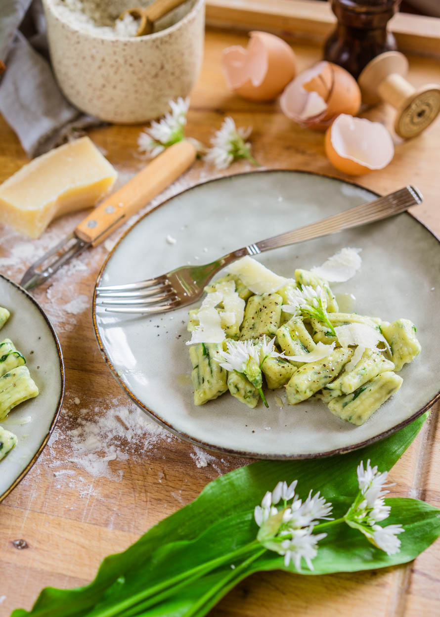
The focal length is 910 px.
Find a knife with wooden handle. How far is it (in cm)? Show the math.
Pixel: (113, 211)
Endpoints: (22, 286), (193, 146)
Span in pixels = √((193 − 22)² + (286 − 146)²) = 221 px
Real span ≈ 13.5 cm
Depth = focal length × real span ÷ span in pixels = 910 × 13.5 ÷ 221 = 55.6 cm
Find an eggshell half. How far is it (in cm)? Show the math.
Pixel: (321, 96)
Endpoints: (281, 109), (357, 84)
Span in pixels = √((357 − 281)² + (109 − 84)²) = 80 px
Real span ≈ 5.2 cm
Depth = focal length × real span ÷ span in pixels = 910 × 5.2 ÷ 80 = 59.1 cm
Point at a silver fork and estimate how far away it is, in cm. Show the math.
Pixel: (198, 277)
Endpoints: (106, 309), (419, 193)
Span in pixels = √((419 − 106)² + (309 − 193)²) = 334 px
Real span ≈ 18.8 cm
Depth = focal length × real span ÷ span in pixels = 910 × 18.8 ÷ 334 = 51.2 cm
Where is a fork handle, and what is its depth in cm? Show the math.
Pixel: (337, 223)
Endpoints: (224, 260), (420, 195)
Span in pixels = √((420 − 224)² + (260 − 195)²) = 206 px
Real span ≈ 11.9 cm
Depth = focal length × real span ÷ span in pixels = 910 × 11.9 ÷ 206 = 52.6 cm
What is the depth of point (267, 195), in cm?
55.5
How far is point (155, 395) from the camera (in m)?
0.465
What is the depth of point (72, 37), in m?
0.567
